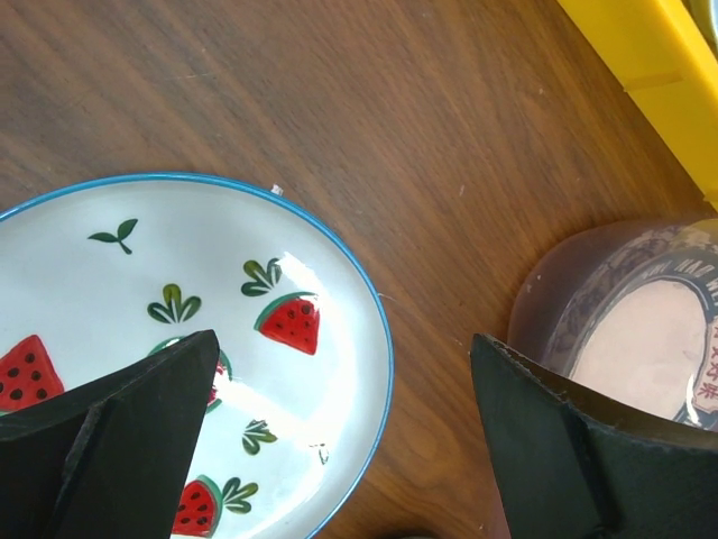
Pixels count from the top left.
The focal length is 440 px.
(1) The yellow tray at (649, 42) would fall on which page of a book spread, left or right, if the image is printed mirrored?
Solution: left
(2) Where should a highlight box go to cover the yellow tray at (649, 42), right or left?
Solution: right
